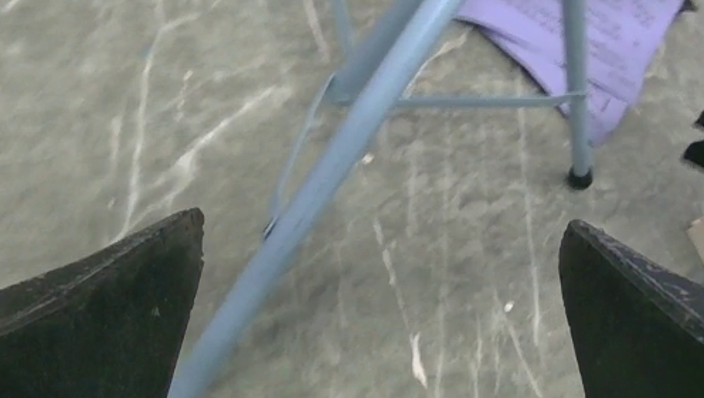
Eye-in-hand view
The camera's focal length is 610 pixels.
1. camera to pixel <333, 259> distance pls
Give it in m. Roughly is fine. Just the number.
0.38
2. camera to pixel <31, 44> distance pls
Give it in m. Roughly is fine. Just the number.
0.35
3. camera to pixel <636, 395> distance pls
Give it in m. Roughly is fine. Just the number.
0.10
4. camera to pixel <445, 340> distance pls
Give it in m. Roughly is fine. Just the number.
0.39
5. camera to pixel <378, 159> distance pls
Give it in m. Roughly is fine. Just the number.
0.43
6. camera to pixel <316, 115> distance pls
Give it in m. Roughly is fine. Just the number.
0.42
